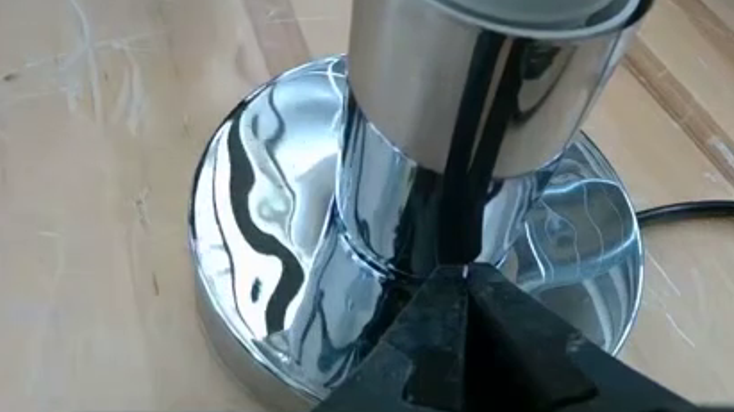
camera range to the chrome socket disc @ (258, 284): 14 cm
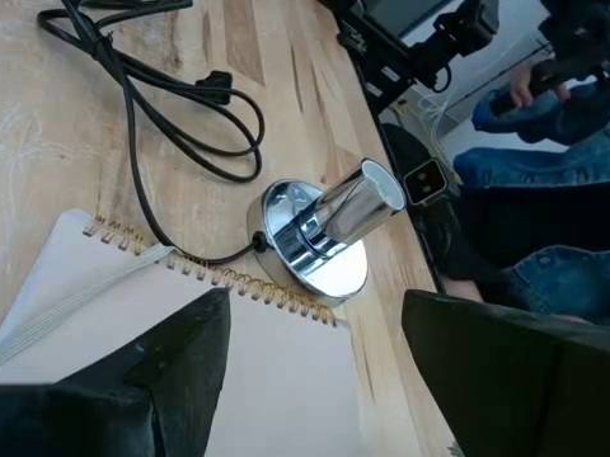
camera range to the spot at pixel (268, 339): 19 cm
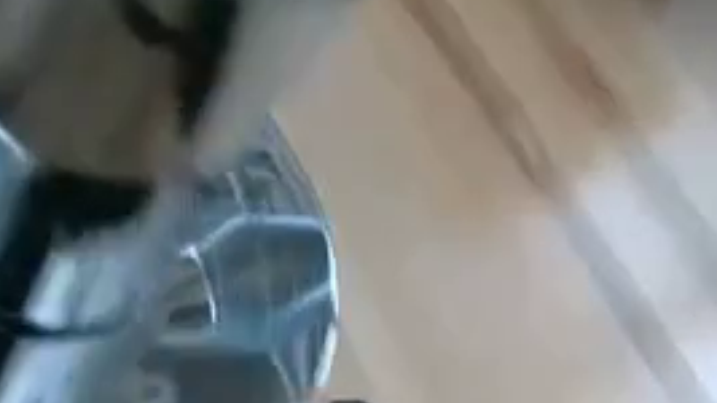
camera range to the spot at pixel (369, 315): 17 cm
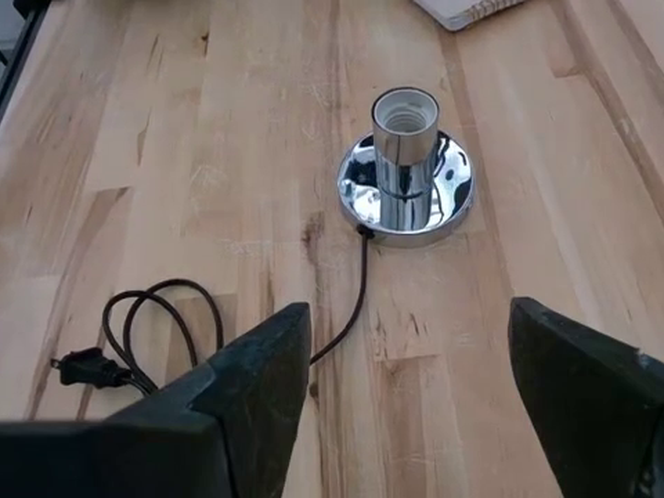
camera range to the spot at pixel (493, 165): 33 cm
